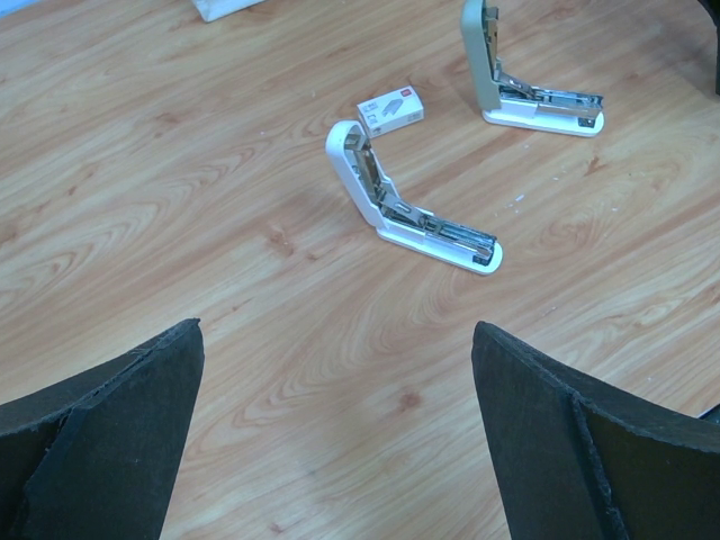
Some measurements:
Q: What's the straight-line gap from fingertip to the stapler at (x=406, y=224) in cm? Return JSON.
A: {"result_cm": 25}
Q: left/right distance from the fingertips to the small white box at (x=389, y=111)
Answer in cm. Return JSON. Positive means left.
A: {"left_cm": -4}
